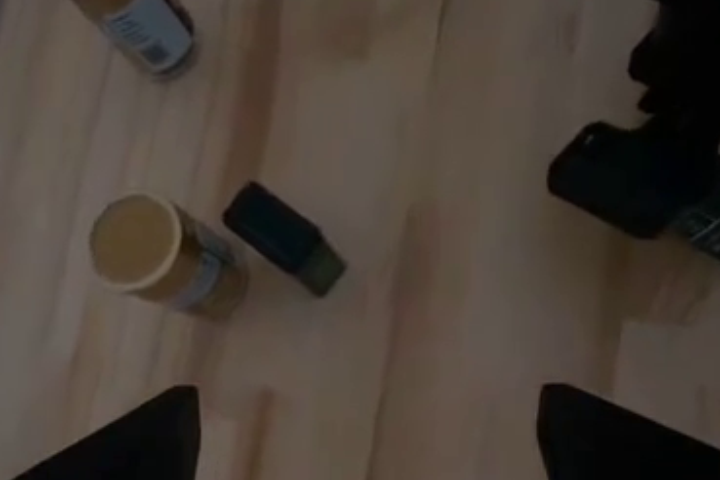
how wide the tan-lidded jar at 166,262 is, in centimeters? 5.3 centimeters
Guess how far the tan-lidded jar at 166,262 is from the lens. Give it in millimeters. 342 millimeters
